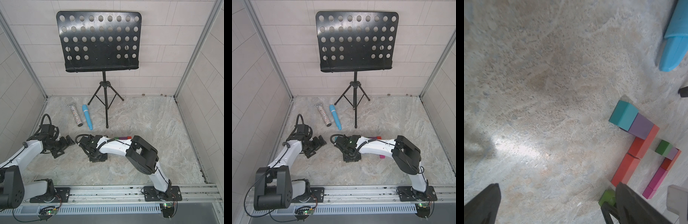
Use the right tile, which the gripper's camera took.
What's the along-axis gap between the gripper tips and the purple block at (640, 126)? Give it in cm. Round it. 10
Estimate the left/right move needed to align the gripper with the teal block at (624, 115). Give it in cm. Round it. 8 to the right
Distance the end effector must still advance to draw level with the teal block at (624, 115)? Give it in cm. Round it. 8
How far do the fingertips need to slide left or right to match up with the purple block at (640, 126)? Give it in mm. 121 to the right
